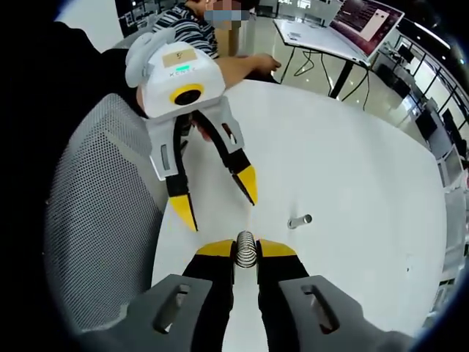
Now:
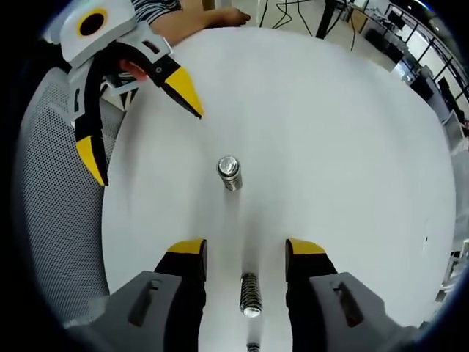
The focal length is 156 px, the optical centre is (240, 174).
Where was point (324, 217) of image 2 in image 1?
[329, 253]
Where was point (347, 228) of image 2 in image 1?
[343, 261]
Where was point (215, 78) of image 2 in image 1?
[264, 145]
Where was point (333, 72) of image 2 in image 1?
[349, 141]
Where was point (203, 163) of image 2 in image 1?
[258, 216]
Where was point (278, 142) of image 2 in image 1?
[306, 205]
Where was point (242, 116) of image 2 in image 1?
[285, 184]
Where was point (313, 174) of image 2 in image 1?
[325, 227]
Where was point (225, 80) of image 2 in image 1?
[272, 148]
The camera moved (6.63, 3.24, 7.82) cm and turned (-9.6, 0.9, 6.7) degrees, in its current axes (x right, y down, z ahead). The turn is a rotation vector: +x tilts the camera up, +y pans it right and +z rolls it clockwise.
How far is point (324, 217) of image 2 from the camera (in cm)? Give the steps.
Match in image 1: (329, 253)
Lens distortion: too large to triangulate
Estimated depth: about 13.8 cm
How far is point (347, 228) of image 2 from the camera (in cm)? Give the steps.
Match in image 1: (343, 261)
Lens distortion: too large to triangulate
Estimated depth: about 13.4 cm
